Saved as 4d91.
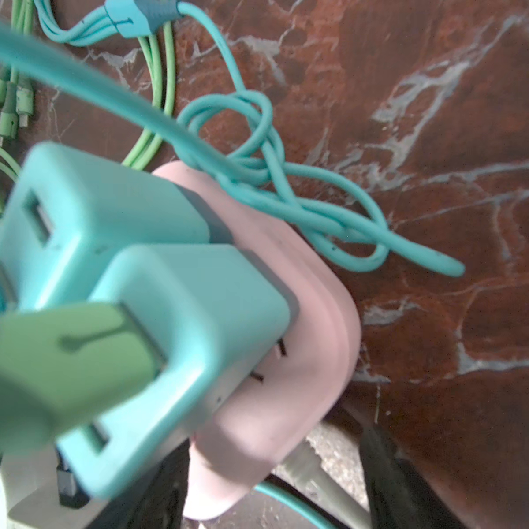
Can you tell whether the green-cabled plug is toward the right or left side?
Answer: Left.
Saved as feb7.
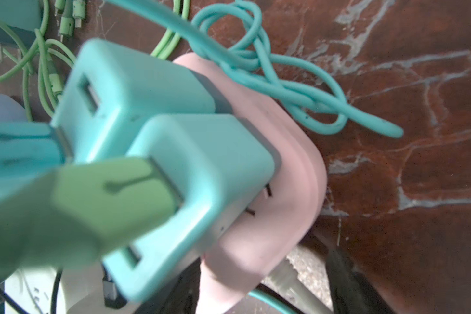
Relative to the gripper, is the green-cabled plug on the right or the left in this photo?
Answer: Left.
